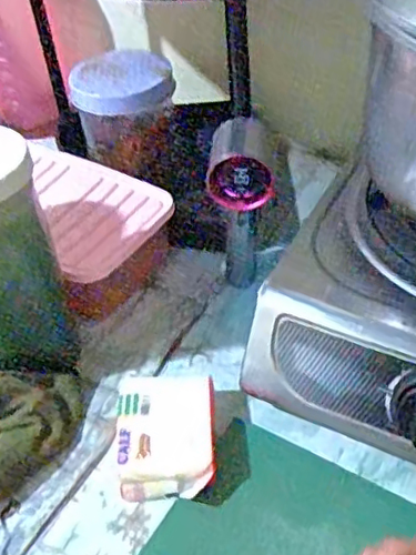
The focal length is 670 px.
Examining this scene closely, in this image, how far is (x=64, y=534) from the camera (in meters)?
0.48

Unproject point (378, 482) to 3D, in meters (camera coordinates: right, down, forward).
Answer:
(0.127, 0.153, 0.493)

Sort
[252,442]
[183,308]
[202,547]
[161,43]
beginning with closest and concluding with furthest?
1. [202,547]
2. [252,442]
3. [183,308]
4. [161,43]

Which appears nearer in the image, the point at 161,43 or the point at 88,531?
the point at 88,531

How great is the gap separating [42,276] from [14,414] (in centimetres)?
11.3

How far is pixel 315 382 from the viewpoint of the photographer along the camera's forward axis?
50.0 cm

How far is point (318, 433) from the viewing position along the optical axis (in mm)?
530

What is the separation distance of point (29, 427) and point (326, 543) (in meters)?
0.24

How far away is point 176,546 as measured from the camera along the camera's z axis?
0.47m

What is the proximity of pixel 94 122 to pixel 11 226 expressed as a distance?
0.26m

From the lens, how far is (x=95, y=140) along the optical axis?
72.5 centimetres

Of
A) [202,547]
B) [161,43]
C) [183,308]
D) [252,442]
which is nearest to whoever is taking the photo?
[202,547]

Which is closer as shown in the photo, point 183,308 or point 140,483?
point 140,483

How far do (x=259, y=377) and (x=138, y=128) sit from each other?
0.34m

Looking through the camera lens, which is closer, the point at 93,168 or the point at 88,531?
the point at 88,531

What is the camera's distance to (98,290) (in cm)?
59.6

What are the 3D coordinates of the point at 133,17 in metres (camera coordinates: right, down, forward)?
(-0.095, -0.332, 0.859)

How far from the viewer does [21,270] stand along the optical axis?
20.40 inches

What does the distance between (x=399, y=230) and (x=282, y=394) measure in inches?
6.09

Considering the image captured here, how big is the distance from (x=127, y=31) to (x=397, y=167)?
50.0 centimetres

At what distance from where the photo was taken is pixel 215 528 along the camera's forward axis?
1.545ft

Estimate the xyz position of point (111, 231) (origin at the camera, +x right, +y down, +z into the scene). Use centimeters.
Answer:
(-9.2, -4.4, 63.5)

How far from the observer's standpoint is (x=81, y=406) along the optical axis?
1.825 ft
